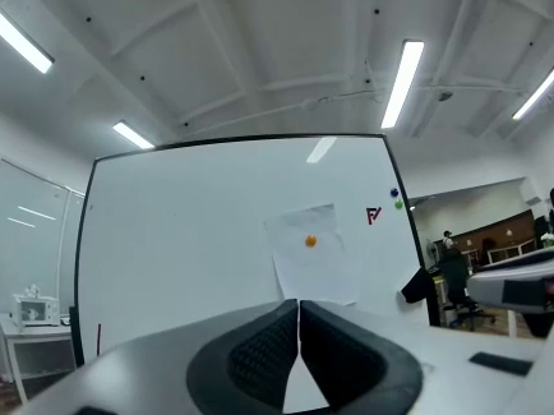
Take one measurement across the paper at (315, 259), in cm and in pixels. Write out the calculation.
True size ≈ 22.2 cm
Edges: (274, 270), (346, 251)
Size in pixels = √((346 − 274)² + (270 − 251)²) = 74 px
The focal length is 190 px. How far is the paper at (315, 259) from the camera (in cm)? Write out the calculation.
Distance = focal length × true size / size in pixels = 190 × 22.2 / 74 = 57.0 cm
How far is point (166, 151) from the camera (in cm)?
62.5
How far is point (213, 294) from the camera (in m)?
0.492
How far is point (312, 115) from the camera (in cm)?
343.7
